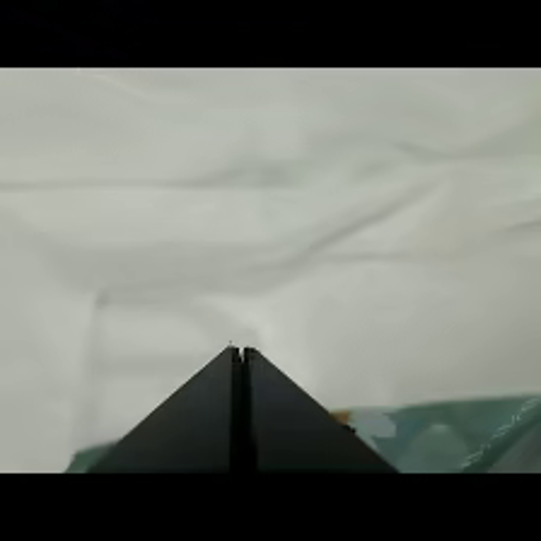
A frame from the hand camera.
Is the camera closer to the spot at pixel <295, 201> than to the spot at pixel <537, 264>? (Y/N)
Y
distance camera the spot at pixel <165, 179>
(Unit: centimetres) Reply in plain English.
About 27.5 cm from the camera.
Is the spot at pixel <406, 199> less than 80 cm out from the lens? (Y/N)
Y
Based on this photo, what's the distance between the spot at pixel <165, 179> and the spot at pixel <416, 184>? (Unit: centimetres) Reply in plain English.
Somewhere around 16.6 cm.
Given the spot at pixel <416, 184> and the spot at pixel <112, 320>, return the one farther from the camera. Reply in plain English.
The spot at pixel <416, 184> is deeper.
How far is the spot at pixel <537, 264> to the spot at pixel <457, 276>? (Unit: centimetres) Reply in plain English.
Just about 8.7 cm.
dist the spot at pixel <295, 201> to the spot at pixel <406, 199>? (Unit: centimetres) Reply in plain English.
Around 8.3 cm, point to point.
